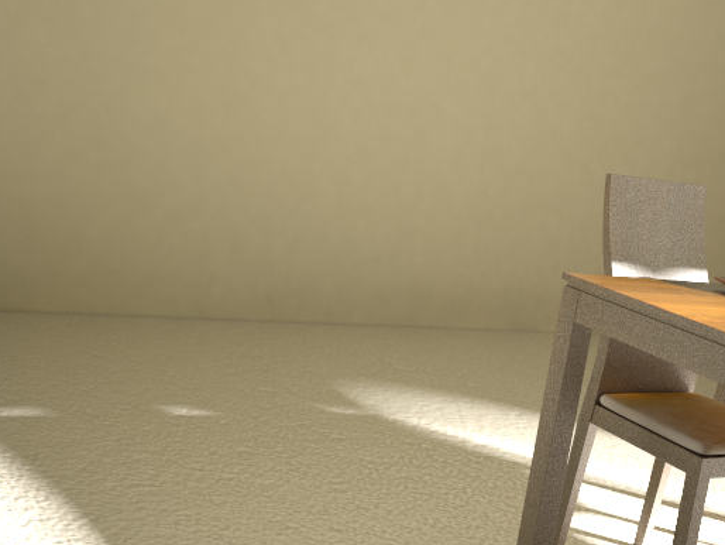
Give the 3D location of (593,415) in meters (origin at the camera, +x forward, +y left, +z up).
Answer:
(3.17, -0.59, -0.36)

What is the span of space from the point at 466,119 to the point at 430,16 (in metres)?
0.52

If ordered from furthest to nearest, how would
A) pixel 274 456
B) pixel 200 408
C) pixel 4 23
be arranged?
pixel 4 23 > pixel 200 408 > pixel 274 456

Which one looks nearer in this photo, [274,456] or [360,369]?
[274,456]

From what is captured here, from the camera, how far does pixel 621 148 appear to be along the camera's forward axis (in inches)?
246

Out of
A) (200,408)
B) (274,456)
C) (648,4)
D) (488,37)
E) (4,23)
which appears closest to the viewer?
(274,456)

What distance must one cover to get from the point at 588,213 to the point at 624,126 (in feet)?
1.56

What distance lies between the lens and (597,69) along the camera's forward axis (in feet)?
19.9

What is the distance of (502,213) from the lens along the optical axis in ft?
19.7

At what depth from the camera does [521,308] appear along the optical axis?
6.17 m

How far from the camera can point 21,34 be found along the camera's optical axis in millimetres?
4760

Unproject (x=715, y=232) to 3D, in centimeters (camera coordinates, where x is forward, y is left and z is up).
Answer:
(668, -191, 22)

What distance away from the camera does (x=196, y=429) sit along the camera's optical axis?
3897 millimetres

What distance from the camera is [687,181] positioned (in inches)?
256

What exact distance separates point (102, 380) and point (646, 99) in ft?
10.8

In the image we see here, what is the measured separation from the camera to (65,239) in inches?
198

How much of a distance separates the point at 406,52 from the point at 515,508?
2.55 meters

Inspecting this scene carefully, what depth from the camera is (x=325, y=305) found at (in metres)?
5.64

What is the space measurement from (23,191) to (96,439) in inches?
61.7

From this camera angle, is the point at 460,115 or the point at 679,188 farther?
the point at 460,115

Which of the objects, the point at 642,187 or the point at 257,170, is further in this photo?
the point at 257,170

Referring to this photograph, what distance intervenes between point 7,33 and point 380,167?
1.72m

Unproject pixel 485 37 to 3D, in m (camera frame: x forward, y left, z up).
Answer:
(5.72, -0.57, 1.09)
